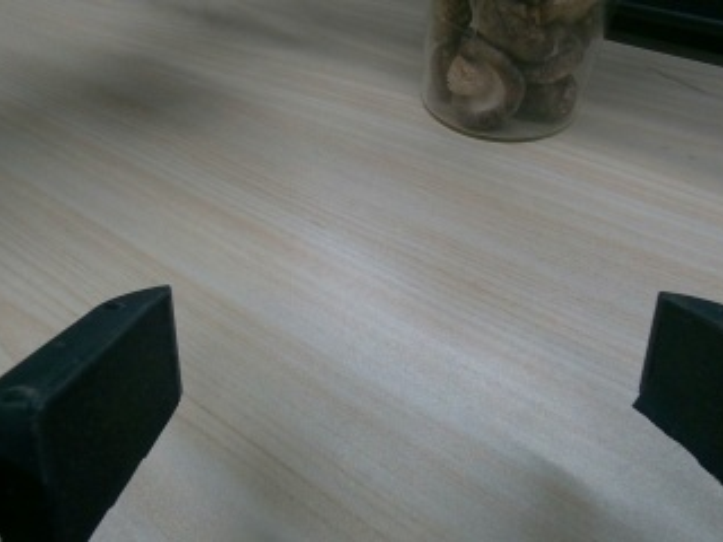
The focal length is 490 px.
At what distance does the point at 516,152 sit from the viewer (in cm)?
18.4

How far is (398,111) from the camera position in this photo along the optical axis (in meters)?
0.203

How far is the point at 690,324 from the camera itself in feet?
0.255

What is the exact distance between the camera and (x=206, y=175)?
179 millimetres

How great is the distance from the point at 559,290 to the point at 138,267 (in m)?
0.127

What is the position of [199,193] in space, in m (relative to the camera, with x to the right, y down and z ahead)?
(-0.057, -0.028, 0.173)

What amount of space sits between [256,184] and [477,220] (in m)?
0.078

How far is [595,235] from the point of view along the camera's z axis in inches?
6.14

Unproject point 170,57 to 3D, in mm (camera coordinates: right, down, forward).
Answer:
(-93, -104, 237)

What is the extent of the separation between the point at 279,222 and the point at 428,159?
61 mm

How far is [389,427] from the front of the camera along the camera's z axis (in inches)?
4.61

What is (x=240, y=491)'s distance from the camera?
0.356 feet

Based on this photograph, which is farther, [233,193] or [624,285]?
[233,193]

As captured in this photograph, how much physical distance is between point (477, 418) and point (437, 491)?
2.0 centimetres

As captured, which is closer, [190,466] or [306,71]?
[190,466]

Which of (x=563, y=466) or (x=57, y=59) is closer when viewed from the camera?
(x=563, y=466)

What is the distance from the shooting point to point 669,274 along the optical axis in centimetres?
14.5

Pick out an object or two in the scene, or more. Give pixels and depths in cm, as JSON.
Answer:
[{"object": "mushroom jar", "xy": [511, 62], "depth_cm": 16.8}]
